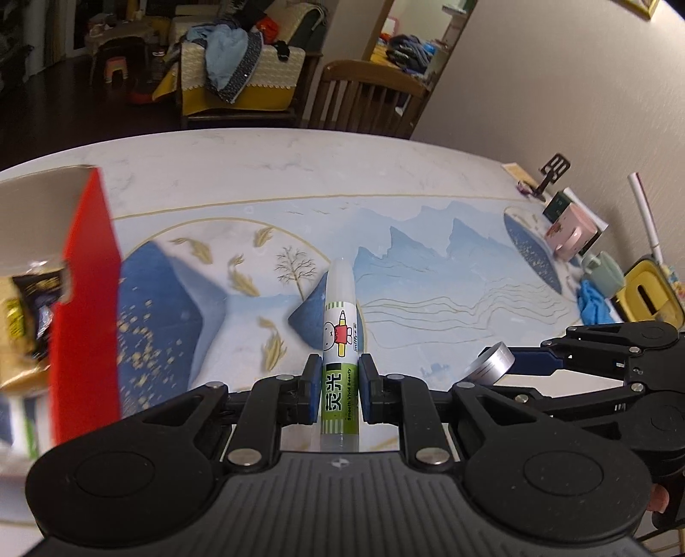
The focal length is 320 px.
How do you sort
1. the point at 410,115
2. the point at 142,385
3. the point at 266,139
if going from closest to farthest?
the point at 142,385 < the point at 266,139 < the point at 410,115

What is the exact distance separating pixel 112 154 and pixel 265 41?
1.647 metres

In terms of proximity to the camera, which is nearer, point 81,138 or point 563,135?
point 563,135

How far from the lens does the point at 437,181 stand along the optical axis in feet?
1.761

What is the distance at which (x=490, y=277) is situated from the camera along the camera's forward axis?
1.365ft

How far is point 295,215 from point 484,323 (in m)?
0.260

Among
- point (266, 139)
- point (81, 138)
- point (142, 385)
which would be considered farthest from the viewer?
point (81, 138)

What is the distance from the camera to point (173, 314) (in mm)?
250

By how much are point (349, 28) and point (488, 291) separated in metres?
1.988

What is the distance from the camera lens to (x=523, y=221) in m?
0.577

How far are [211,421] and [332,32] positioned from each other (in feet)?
7.067

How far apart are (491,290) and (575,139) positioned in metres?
0.674

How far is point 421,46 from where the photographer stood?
2839 millimetres

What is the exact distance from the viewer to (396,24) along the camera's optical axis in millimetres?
3549

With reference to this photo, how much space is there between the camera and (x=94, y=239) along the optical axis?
0.178 m

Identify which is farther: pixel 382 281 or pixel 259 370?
pixel 382 281

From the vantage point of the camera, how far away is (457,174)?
59.1cm

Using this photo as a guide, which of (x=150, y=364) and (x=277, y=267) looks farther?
(x=277, y=267)

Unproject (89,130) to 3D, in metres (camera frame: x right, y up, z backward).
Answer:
(-1.667, 1.038, -1.458)

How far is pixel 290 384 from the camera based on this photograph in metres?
0.107

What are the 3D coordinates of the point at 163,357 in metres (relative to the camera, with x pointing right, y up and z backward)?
(-0.140, -0.058, -0.225)

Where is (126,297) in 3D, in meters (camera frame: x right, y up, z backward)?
(-0.190, -0.010, -0.243)

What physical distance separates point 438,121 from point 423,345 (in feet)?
3.505
